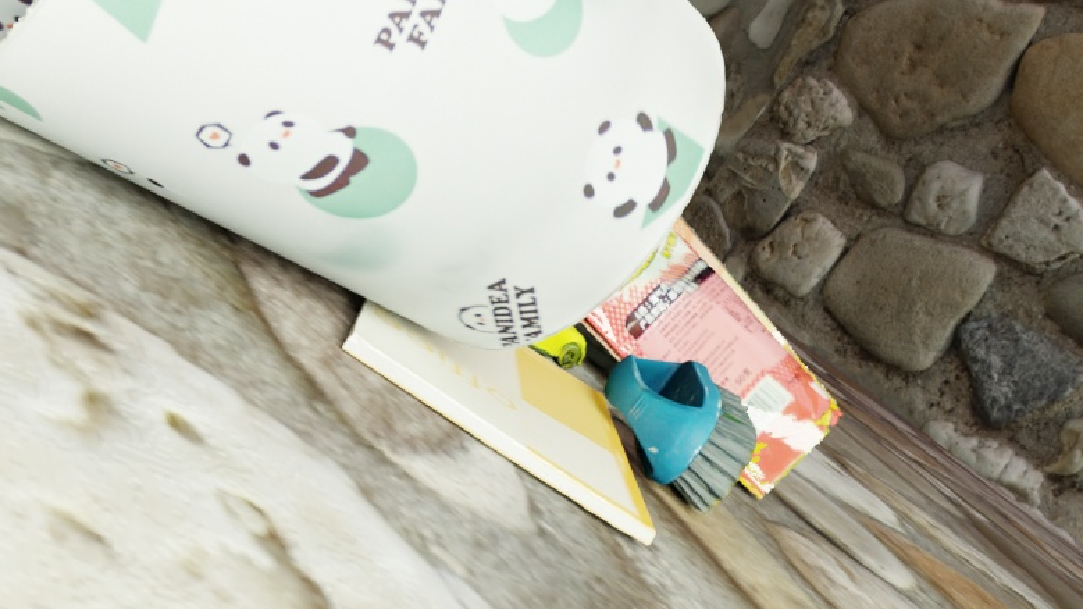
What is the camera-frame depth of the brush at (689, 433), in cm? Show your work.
Edge pixels: (614, 367), (736, 482)
Real size parallel to the image plane ≈ 8.8 cm
Size in the image = √((736 − 614)² + (482 − 367)²) = 168 px
Focal length ≈ 1280 px
Distance = focal length × real size ÷ size in the image = 1280 × 8.8 ÷ 168 = 67.0 cm
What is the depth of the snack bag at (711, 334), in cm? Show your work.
Edge pixels: (636, 275), (807, 454)
Real size parallel to the image plane ≈ 15.5 cm
Size in the image = √((807 − 636)² + (454 − 275)²) = 248 px
Distance = focal length × real size ÷ size in the image = 1280 × 15.5 ÷ 248 = 80.0 cm
